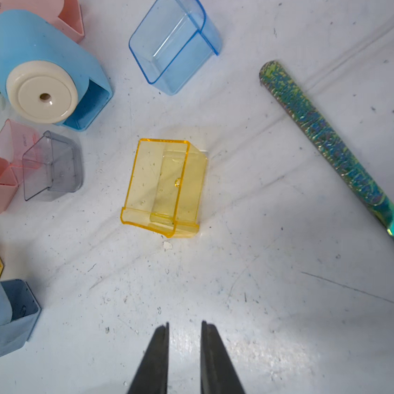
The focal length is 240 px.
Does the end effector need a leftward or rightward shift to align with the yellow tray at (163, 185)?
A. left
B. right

A.

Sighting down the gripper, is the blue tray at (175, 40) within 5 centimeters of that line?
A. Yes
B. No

B.

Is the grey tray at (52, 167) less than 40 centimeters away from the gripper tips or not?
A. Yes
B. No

A.

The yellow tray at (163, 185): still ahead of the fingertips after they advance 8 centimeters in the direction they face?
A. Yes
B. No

A.

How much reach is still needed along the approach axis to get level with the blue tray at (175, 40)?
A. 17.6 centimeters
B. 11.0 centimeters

A.

